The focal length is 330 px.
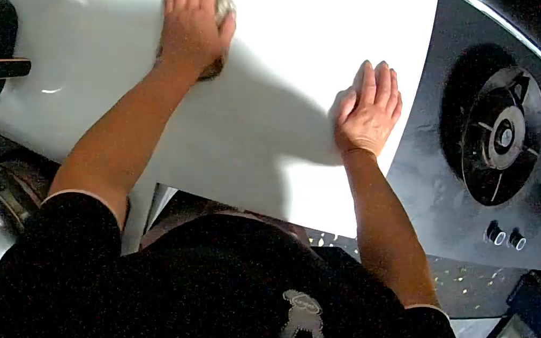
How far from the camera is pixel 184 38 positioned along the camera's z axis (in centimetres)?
43.0

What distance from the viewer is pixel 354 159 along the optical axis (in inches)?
18.48

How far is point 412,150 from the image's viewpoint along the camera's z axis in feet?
1.856

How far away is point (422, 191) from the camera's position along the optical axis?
0.588 m

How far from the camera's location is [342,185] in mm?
592

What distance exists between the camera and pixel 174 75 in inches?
16.64

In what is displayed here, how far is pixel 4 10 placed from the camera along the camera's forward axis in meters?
0.372

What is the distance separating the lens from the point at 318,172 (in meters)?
0.575

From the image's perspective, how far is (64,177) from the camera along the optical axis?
1.022 ft
